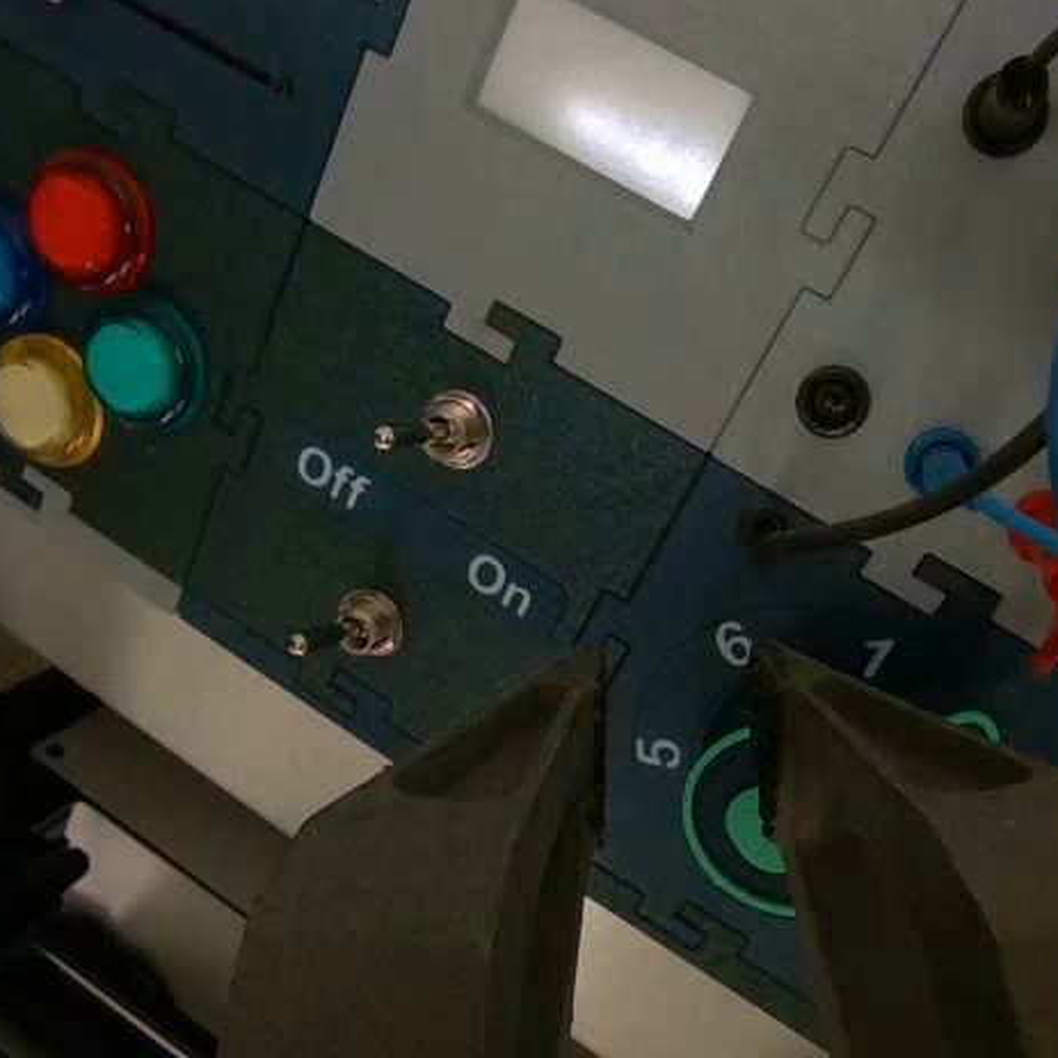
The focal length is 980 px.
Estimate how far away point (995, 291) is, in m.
0.170
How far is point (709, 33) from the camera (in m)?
0.173
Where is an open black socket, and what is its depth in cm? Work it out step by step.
Location: (832, 403)
Endpoints: (796, 402), (871, 402)
Size in pixels = 871 - 796 = 75 px
Physical size ≈ 1.4 cm
Distance from the camera = focal length × physical size / size in pixels = 980 × 1.4 / 75 = 18.3 cm
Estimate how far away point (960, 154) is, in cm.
16.6
